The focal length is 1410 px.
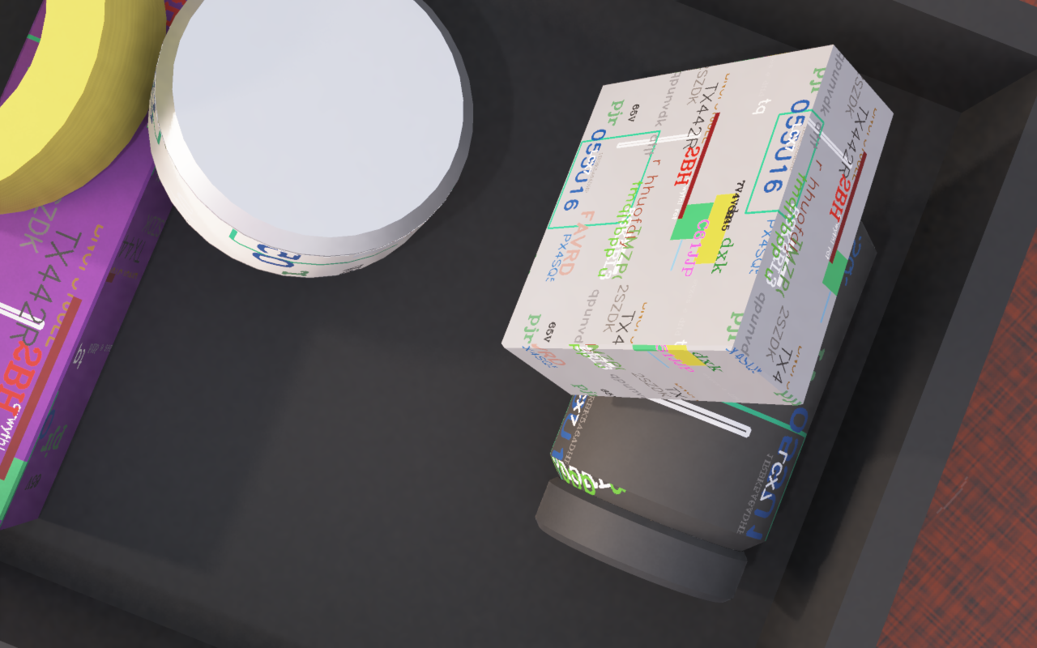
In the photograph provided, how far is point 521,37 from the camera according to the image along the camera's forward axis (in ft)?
1.426

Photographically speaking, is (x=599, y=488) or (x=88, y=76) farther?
(x=599, y=488)

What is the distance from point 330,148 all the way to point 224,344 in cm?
9.2

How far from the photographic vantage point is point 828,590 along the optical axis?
374 millimetres

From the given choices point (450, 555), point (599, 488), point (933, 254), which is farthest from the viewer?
point (450, 555)

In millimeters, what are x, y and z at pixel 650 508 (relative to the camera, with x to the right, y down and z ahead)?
(35, 48, 367)

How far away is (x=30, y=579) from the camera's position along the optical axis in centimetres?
42.2

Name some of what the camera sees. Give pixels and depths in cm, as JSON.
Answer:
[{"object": "box", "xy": [704, 232], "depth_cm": 32.2}]

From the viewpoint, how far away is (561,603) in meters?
0.429

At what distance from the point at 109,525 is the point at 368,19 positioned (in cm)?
17.4

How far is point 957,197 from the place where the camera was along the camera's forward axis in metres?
0.400

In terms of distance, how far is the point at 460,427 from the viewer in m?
0.430

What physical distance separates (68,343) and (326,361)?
0.252 ft

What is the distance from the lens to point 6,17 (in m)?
0.435

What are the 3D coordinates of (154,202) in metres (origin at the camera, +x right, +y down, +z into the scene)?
(-0.107, -0.036, 0.412)

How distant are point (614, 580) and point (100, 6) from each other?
0.221 m

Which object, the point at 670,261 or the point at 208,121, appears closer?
the point at 670,261

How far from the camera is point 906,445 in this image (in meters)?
0.359
